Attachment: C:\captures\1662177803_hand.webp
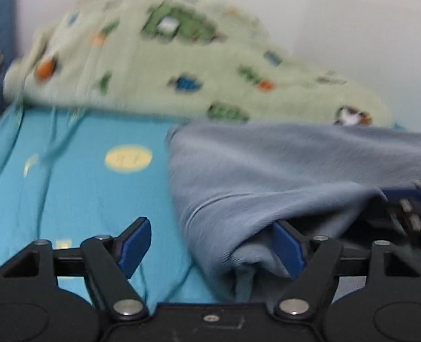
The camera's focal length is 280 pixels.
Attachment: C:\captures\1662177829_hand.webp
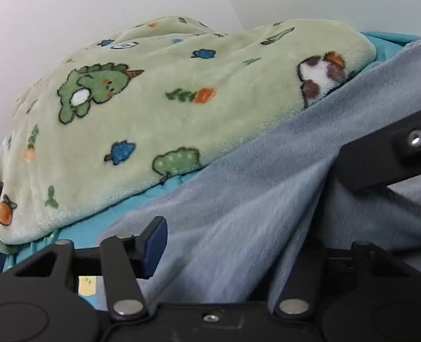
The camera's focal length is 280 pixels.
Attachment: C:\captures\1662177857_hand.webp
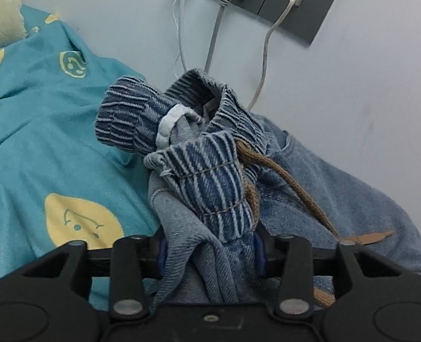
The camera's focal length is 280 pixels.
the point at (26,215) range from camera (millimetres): 160
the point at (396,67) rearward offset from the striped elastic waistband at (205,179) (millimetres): 127
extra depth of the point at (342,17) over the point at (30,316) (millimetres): 224
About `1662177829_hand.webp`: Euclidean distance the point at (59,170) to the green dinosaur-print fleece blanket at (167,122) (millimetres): 215
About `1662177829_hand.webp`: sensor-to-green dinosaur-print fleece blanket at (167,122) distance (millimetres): 443
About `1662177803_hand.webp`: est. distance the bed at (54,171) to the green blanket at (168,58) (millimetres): 317
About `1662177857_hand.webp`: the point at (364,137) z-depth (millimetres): 312
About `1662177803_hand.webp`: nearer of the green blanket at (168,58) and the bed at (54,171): bed
